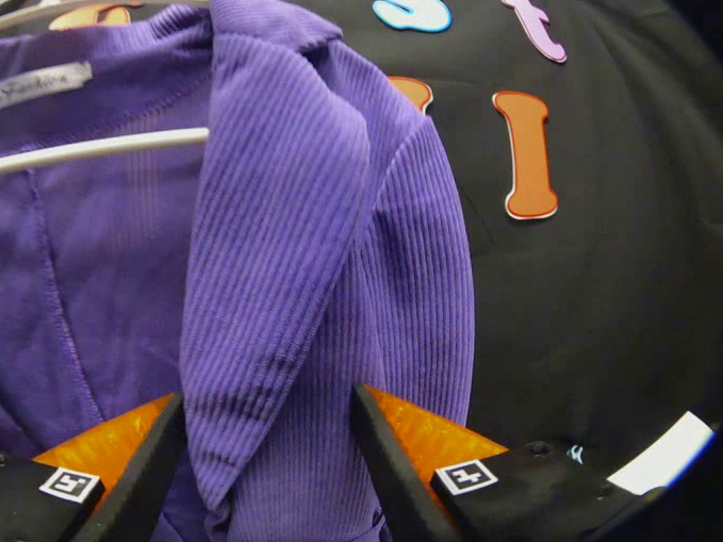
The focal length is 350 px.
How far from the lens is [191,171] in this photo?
0.135m

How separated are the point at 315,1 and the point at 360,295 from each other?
0.809 meters

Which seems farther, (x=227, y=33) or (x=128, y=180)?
(x=128, y=180)

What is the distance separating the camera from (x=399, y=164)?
158 mm

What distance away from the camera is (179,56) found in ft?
0.400

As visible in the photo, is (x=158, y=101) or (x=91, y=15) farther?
(x=91, y=15)

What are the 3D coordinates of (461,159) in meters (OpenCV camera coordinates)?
(0.225, -0.256, 0.667)

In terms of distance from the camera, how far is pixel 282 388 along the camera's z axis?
116mm

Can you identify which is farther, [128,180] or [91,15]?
[91,15]

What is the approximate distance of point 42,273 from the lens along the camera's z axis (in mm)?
109

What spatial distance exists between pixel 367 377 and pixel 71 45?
0.246 m

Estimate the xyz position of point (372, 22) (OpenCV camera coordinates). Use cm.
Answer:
(7.7, -61.9, 57.8)

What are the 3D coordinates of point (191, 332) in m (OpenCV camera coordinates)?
(-0.062, 0.027, 0.113)

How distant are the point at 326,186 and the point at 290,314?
5.2cm

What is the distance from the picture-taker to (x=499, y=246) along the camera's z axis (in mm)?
718

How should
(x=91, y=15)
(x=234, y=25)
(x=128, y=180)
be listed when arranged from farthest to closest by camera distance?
(x=91, y=15)
(x=128, y=180)
(x=234, y=25)

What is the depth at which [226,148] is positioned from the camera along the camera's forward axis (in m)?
0.107

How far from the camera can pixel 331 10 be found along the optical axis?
554mm

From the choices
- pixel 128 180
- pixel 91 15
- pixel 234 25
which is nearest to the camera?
pixel 234 25

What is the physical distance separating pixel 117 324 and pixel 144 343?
18mm

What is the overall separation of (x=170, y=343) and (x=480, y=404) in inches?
32.79

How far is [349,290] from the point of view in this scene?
13.9 cm

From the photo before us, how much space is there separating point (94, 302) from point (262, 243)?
0.101 m
